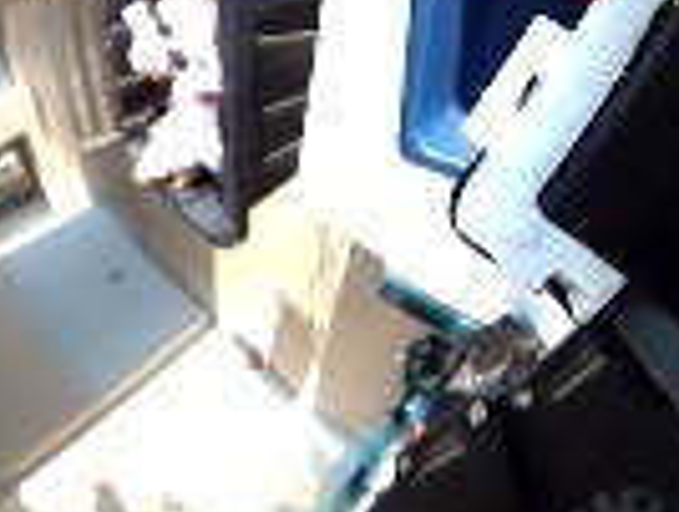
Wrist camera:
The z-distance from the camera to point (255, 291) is 2.58 metres.
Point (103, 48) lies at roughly 0.59 metres from the camera.
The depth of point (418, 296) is 0.55 metres.
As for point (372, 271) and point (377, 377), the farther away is point (377, 377).
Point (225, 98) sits 0.43 metres from the camera.
